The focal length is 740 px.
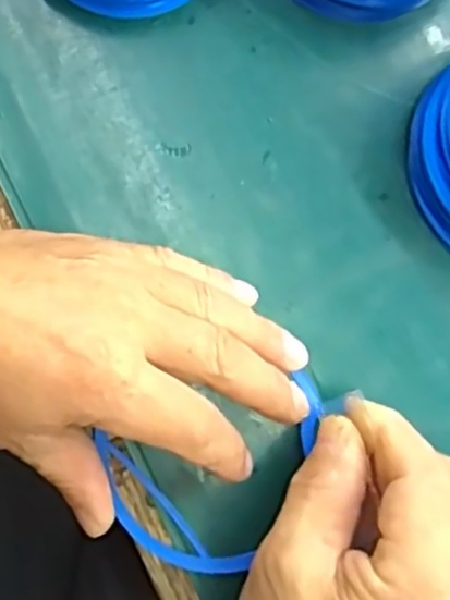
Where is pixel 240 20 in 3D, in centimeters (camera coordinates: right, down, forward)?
(0.7, -12.6, 32.4)

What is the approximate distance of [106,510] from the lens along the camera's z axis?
30.5cm

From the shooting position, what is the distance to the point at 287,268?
0.328 meters

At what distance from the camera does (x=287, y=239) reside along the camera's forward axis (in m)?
0.328

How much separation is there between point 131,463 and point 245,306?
7.9cm

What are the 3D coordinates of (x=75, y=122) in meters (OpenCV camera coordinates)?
(-0.065, -0.078, 0.313)

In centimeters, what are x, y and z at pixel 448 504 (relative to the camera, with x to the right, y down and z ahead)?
(6.9, 6.3, 26.6)

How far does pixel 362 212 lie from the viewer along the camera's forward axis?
33.2 centimetres

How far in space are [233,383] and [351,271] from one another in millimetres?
80

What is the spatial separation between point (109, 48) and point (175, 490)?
0.190 m

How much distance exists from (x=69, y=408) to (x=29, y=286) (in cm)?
4.3

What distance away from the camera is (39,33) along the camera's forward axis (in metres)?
0.313

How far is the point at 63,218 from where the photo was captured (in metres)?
0.309

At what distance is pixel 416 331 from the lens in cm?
33.4

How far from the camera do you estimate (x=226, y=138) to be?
32.2 cm

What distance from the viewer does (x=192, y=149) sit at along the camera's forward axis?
32.1 cm

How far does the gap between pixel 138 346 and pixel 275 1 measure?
0.177m

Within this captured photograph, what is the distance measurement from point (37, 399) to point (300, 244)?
13.5 centimetres

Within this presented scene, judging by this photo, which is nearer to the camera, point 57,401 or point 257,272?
point 57,401
